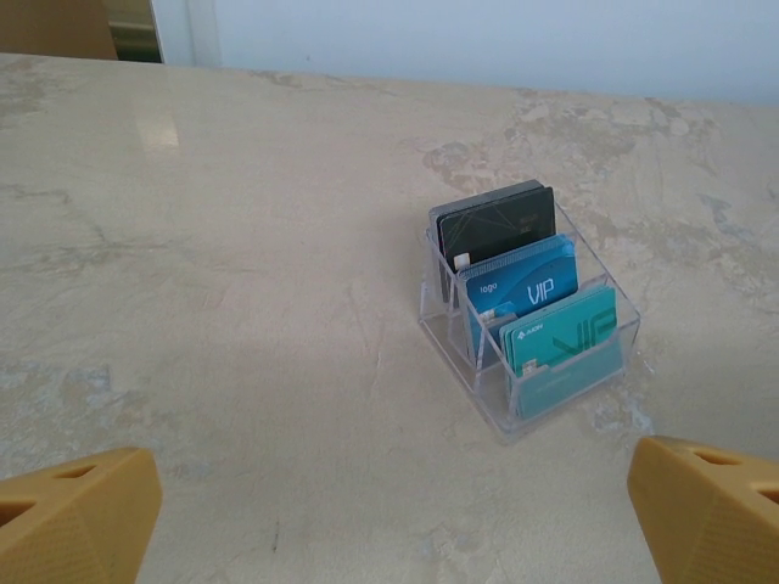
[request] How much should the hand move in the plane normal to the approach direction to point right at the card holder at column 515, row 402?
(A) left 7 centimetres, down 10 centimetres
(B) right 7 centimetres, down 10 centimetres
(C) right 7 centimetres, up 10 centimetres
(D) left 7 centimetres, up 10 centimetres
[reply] (B) right 7 centimetres, down 10 centimetres
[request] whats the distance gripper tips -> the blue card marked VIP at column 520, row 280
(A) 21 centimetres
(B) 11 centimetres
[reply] (A) 21 centimetres
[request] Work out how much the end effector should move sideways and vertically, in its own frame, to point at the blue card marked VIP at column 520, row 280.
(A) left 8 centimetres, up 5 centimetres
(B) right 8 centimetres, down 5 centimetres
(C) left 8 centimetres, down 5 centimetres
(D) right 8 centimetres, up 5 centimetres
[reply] (B) right 8 centimetres, down 5 centimetres
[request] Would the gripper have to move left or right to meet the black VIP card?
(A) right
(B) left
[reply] (A) right
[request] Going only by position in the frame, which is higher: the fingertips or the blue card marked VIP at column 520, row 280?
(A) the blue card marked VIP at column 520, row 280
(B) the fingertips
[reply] (A) the blue card marked VIP at column 520, row 280
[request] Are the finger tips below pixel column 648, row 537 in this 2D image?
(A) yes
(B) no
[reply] (B) no
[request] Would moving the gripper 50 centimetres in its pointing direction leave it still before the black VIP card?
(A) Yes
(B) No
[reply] (B) No
